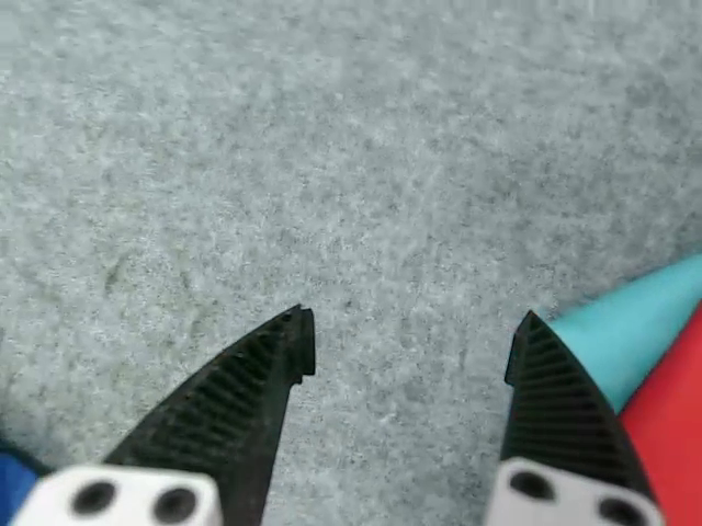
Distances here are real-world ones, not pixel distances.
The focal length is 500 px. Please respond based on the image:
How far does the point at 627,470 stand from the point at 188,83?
180 millimetres

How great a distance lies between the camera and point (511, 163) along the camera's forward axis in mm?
192

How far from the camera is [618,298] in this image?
188 mm

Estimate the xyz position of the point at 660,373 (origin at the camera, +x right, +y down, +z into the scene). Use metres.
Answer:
(0.108, 0.040, 0.170)

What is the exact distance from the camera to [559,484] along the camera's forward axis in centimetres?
7.5

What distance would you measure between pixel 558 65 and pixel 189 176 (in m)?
0.15

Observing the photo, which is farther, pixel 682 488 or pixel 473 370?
pixel 473 370

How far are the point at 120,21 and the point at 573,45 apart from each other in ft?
0.55

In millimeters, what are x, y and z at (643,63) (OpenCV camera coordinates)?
(110, -71, 184)

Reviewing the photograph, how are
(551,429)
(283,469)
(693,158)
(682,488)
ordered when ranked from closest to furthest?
(551,429) < (682,488) < (693,158) < (283,469)

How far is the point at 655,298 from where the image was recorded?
0.18 metres

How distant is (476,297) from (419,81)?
0.09 meters

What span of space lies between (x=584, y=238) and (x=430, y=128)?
0.245 feet

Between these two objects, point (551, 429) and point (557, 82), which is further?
point (557, 82)

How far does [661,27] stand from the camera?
182 mm

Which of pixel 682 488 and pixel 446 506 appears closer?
pixel 682 488

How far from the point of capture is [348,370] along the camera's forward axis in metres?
0.21

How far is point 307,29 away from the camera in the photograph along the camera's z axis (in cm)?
18.4

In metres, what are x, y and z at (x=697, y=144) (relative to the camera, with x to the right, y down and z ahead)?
(0.134, -0.043, 0.190)

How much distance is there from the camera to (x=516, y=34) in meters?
0.18

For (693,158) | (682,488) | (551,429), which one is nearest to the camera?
(551,429)

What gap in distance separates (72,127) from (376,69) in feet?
0.39

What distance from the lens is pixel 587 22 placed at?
0.597 feet
